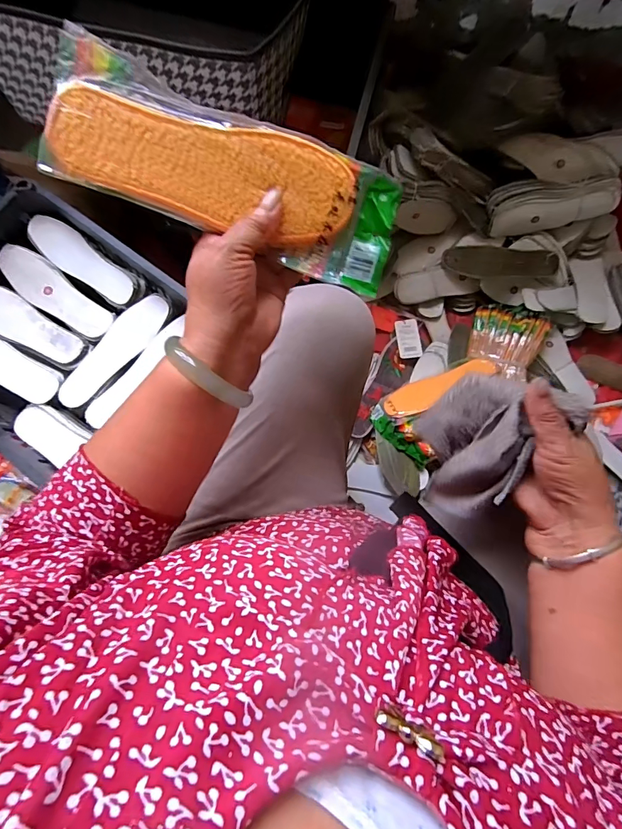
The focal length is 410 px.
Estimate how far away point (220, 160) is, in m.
0.284
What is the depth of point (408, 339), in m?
0.844
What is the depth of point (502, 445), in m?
0.299
